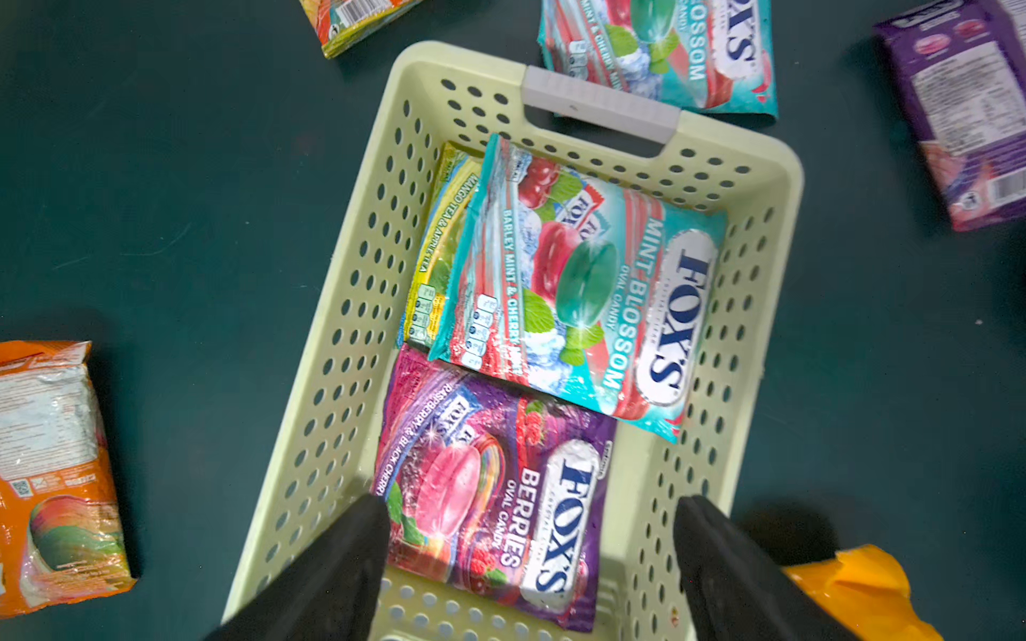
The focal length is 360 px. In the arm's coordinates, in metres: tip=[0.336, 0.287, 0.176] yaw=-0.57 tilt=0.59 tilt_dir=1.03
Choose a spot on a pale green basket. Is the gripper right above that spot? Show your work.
Pale green basket: at (457, 94)
Spot straight below the gripper: (529, 428)
Error right in the image ~ -0.040 m
Error up in the image ~ 0.175 m
Image right, in the arm's axes = (cos(yaw), sin(yaw)) = (cos(-0.57), sin(-0.57)) = (0.842, -0.540)
Image up, in the arm's axes = (-sin(yaw), cos(yaw)) = (0.540, 0.842)
Move = error right * image right + error up * image up = -0.040 * (0.842, -0.540) + 0.175 * (0.540, 0.842) = (0.061, 0.169) m
Goal = tip + move = (0.336, 0.287) + (0.061, 0.169) = (0.397, 0.456) m
Distance to move = sqrt(0.061**2 + 0.169**2) = 0.180 m
Lined up (within 0.02 m)? 0.180 >= 0.02, so no
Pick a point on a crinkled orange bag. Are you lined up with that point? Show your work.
Crinkled orange bag: at (860, 586)
Spot straight below the gripper: (529, 428)
Error right in the image ~ 0.187 m
Error up in the image ~ -0.079 m
Image right, in the arm's axes = (cos(yaw), sin(yaw)) = (cos(-0.57), sin(-0.57)) = (0.842, -0.540)
Image up, in the arm's axes = (-sin(yaw), cos(yaw)) = (0.540, 0.842)
Move = error right * image right + error up * image up = 0.187 * (0.842, -0.540) + (-0.079) * (0.540, 0.842) = (0.115, -0.167) m
Goal = tip + move = (0.336, 0.287) + (0.115, -0.167) = (0.451, 0.120) m
Distance to move = sqrt(0.115**2 + (-0.167)**2) = 0.203 m
Lined up (within 0.02 m)? 0.203 >= 0.02, so no
